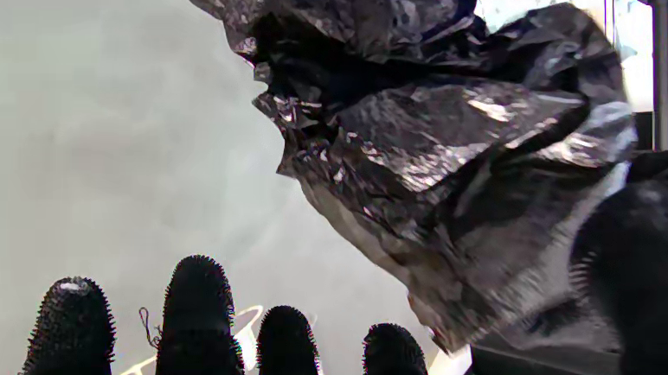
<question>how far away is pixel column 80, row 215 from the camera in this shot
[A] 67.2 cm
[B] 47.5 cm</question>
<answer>B</answer>
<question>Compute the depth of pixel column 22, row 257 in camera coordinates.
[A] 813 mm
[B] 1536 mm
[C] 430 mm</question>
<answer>C</answer>
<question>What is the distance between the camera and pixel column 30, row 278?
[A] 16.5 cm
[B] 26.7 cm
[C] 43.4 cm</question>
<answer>C</answer>
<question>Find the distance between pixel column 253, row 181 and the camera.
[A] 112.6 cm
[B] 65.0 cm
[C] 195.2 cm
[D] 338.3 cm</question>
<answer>B</answer>
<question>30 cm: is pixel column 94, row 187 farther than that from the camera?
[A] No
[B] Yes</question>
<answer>B</answer>
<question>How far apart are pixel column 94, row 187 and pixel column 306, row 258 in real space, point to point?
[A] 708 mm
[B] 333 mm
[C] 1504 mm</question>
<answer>B</answer>
